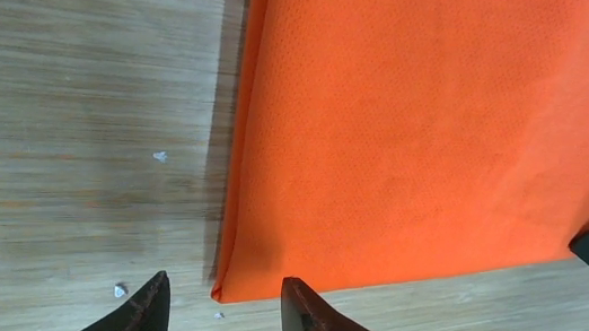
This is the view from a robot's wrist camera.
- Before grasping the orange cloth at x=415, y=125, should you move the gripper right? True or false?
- true
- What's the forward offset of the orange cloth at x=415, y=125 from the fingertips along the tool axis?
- around 4.7 cm
